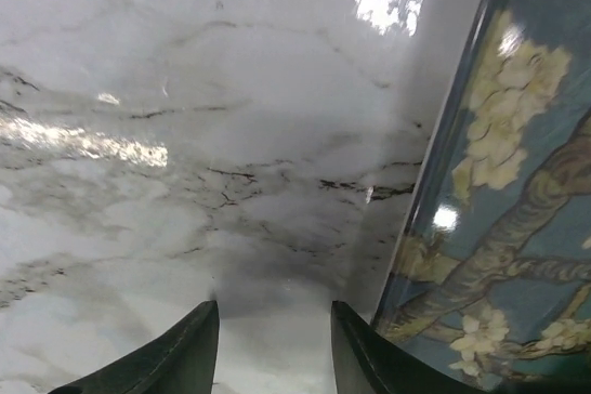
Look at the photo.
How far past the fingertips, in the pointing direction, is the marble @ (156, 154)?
about 1.7 cm
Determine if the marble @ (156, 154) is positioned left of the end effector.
yes
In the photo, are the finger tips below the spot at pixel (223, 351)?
no
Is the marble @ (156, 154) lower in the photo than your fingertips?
no
